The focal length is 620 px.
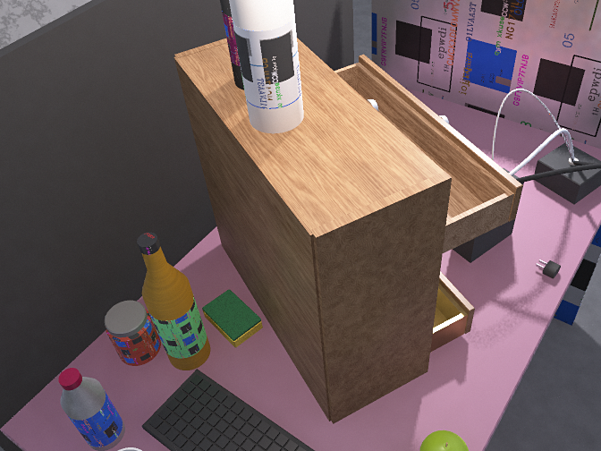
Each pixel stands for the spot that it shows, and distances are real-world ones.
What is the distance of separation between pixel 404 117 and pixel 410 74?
2.013 feet

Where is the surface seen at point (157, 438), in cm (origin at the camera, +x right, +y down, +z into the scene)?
(-23.0, 34.5, 101.3)

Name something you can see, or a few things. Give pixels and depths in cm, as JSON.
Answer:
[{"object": "jar", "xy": [132, 333], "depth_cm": 106.2}, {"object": "plug", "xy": [549, 268], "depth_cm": 117.6}, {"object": "bottle", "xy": [173, 308], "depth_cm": 98.7}]

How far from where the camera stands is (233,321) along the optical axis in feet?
3.75

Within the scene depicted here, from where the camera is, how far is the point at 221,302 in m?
1.18

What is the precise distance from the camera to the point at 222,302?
117.8cm

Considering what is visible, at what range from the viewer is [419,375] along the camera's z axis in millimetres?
1062

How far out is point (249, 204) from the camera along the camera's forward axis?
921mm

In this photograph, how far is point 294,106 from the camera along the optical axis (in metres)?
0.82

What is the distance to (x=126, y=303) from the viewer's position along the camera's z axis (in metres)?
1.10

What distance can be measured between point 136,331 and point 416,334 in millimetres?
470

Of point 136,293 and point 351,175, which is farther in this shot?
point 136,293

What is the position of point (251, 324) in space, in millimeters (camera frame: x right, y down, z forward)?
(-88, 180, 1136)

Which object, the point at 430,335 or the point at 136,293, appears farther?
the point at 136,293

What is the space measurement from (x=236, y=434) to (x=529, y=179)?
0.68 m

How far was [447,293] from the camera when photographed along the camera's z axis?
109.4cm

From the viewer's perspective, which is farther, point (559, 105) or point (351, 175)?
point (559, 105)

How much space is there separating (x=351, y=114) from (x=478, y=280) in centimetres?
50.9
